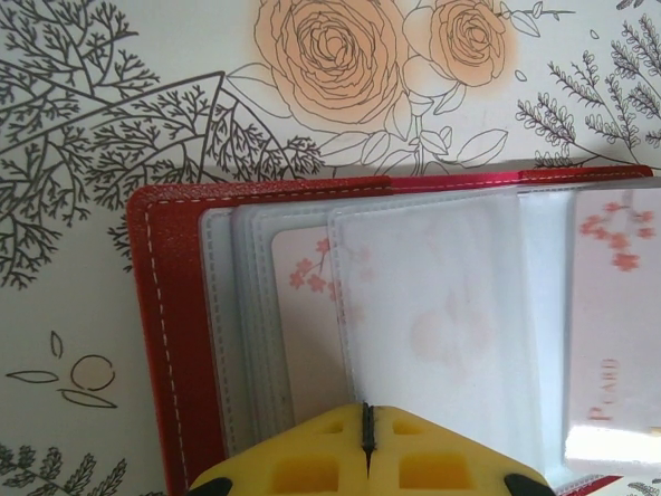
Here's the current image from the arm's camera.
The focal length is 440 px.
### Quick check: fingertips to the flowered credit card at (640, 324), along the approach axis, how far (cm)? Round it. Leave out the unit.
3

### Gripper needs to face the flowered credit card at (640, 324). What's the shift across and up/down (cm)? Round it. Leave out the unit. Positive means right and up.
7, 1

